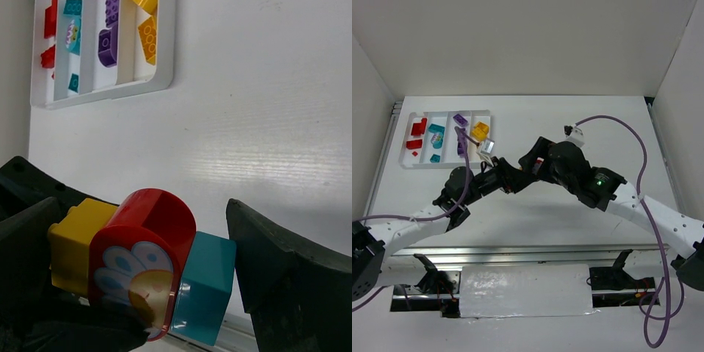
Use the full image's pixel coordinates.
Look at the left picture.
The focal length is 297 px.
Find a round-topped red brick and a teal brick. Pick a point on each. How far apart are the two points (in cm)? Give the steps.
Round-topped red brick: at (148, 251), depth ≈ 10.8 cm
Teal brick: at (206, 291), depth ≈ 10.7 cm
Difference in the image plane ≈ 2.6 cm
Depth difference = 10.8 - 10.7 = 0.1 cm
Straight-line distance = sqrt(difference in the image plane^2 + depth difference^2) = sqrt(2.6^2 + 0.1^2) = 2.6 cm
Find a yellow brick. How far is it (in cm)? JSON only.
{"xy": [76, 246], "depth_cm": 12.0}
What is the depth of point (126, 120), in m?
0.49
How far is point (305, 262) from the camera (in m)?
0.07
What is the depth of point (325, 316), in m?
0.07
